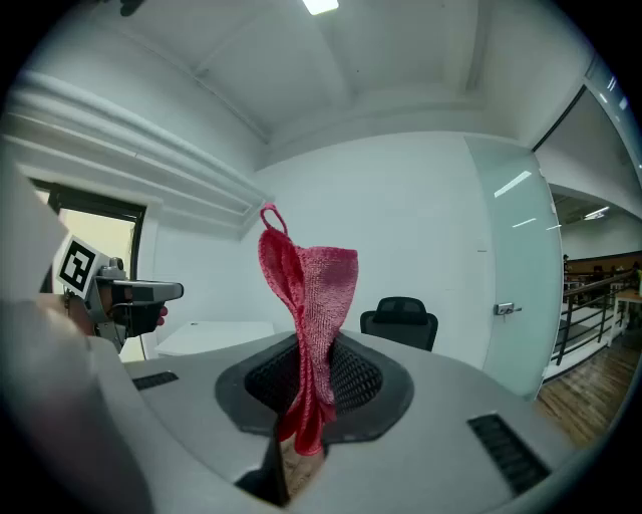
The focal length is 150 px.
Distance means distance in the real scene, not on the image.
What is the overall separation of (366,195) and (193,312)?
6.346 ft

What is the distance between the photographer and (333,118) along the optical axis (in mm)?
1488

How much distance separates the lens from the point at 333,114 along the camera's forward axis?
149.5 centimetres

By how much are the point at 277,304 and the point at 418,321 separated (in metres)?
1.19

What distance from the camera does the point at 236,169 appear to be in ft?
5.00

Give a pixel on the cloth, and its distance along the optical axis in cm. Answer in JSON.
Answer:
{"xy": [307, 300], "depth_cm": 9.3}

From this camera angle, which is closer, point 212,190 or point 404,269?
point 404,269

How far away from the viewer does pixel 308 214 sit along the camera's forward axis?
136.1 cm

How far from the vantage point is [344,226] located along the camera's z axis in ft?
4.00

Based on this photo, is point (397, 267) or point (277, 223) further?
point (277, 223)

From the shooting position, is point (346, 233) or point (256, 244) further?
point (256, 244)

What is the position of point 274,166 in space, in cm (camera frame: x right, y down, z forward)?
(-55.6, -105.3, 161.0)

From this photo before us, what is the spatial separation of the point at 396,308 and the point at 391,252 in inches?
15.89

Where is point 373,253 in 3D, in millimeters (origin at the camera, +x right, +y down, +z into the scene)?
(398, -10, 1112)

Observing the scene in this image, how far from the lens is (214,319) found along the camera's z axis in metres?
1.33

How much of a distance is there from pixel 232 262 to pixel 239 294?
385mm

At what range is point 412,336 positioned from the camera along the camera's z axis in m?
0.83

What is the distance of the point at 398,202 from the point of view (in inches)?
42.12
